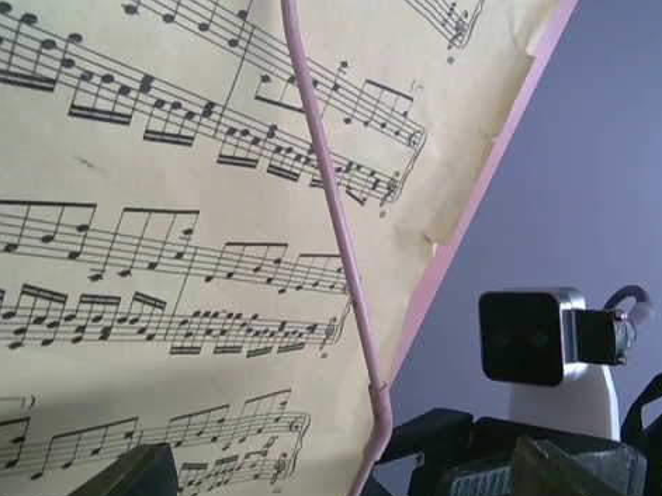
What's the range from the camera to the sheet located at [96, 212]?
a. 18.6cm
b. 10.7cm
b

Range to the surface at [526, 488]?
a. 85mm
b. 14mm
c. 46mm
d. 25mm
a

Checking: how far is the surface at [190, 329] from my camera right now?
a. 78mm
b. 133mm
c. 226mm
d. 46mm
b

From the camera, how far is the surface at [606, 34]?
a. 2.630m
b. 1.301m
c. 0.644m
c

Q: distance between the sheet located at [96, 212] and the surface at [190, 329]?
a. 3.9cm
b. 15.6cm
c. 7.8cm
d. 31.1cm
a

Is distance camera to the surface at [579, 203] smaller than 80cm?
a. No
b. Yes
b

